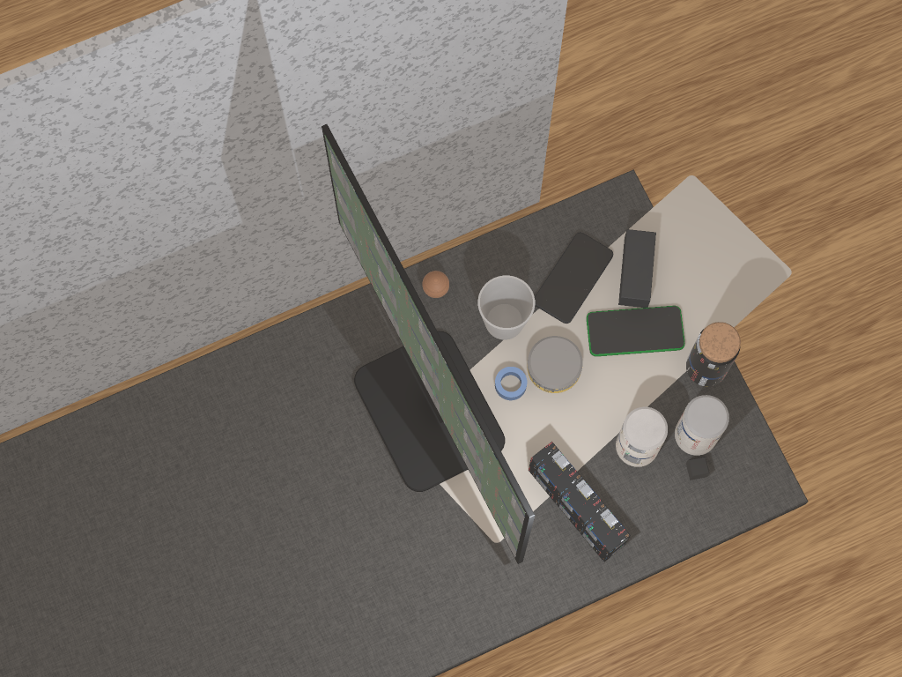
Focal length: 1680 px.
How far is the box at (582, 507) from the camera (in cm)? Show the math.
True size: about 18.6 cm
Edges: (537, 452), (618, 550)
Apparent size = sqrt((618 - 537)^2 + (550 - 452)^2) = 127 px
Distance from the camera = focal length * true size / apparent size = 1680 * 18.6 / 127 = 246.0 cm
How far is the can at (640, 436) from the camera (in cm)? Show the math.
True size: about 6.3 cm
Edges: (622, 427), (660, 446)
Apparent size = sqrt((660 - 622)^2 + (446 - 427)^2) = 42 px
Distance from the camera = focal length * true size / apparent size = 1680 * 6.3 / 42 = 252.0 cm
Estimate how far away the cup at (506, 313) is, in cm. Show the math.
True size: about 9.6 cm
Edges: (506, 276), (506, 338)
Apparent size = 338 - 276 = 62 px
Distance from the camera = focal length * true size / apparent size = 1680 * 9.6 / 62 = 260.1 cm
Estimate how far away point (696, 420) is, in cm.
247.6
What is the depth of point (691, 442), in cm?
251.9
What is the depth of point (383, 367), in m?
2.614
